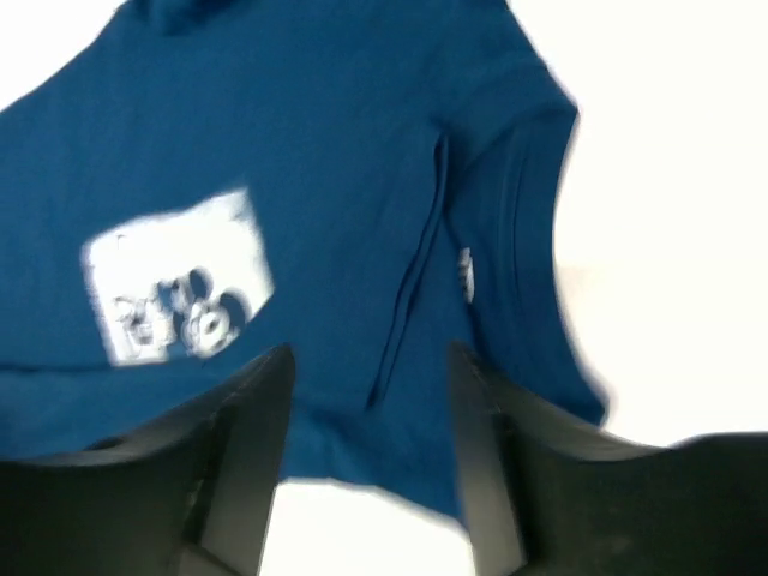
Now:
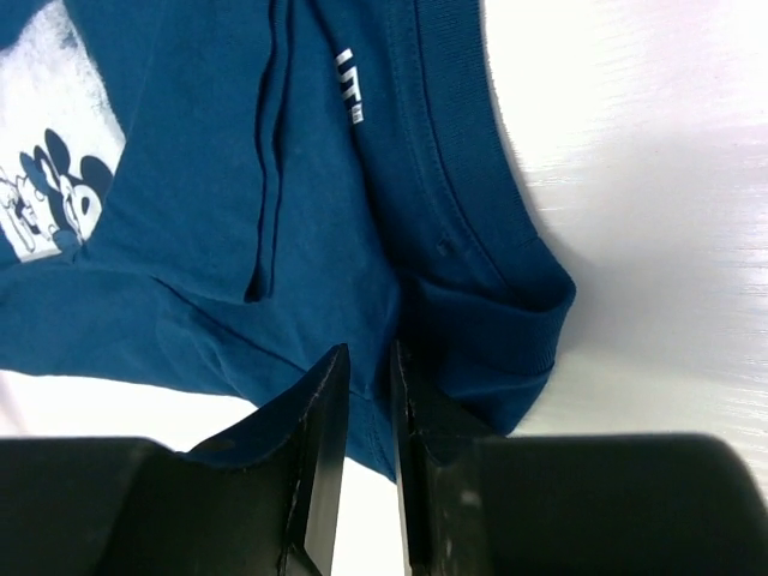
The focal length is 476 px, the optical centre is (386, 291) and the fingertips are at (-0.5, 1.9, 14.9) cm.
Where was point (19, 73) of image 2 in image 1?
[181, 230]
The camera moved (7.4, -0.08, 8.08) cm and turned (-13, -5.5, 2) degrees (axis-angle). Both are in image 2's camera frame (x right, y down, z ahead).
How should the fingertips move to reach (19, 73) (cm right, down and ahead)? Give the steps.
In image 1: (181, 230)
Lens distortion: small
Without the rotation = (181, 230) rotated by (13, 5.5, -2) degrees = (220, 126)
Disparity in x = 220 - 19 = 201 px
Pixels from centre = 220 - 386 = -166 px
Depth = (focal length × move right - pixels from centre × move ahead) / disparity = (476 × 7.4 - (-166) × 8.08) / 201 = (3522.4 - (-1341.28)) / 201 = 4863.68 / 201 = 24.2 cm
Right of the camera ≈ -18.9 cm
Down from the camera ≈ -11.2 cm
From the fingertips = (right, down, depth) - fingertips = (-18.9, -11.2, 24.2) - (-0.5, 1.9, 14.9) = (-18.4, -13.1, 9.3) cm
Between the fingers? no
